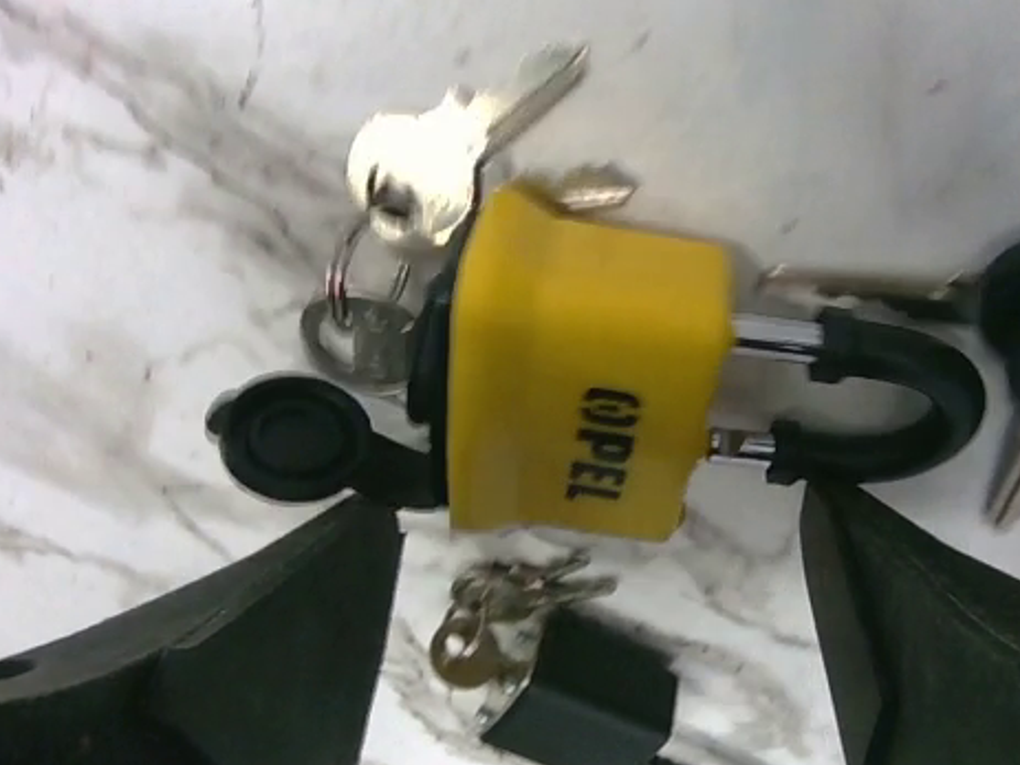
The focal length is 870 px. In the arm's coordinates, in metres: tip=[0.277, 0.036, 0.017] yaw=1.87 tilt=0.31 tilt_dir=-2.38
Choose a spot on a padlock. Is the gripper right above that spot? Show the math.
Padlock: pixel (573, 340)
Spot straight below the gripper: (613, 473)
Gap right in the image ≈ 0.001 m
Gap up in the image ≈ 0.045 m
Image right, in the arm's axes = (cos(yaw), sin(yaw)) = (cos(1.87), sin(1.87)) = (-0.295, 0.956)
Image up, in the arm's axes = (-sin(yaw), cos(yaw)) = (-0.956, -0.295)
Move = gap right × image right + gap up × image up = 0.001 × (-0.295, 0.956) + 0.045 × (-0.956, -0.295) = (-0.043, -0.012) m
Goal = tip + move = (0.277, 0.036) + (-0.043, -0.012) = (0.234, 0.024) m
Length of the move = √((-0.043)² + (-0.012)²) = 0.045 m
Lined up (within 0.02 m)? 0.045 ≥ 0.02, so no
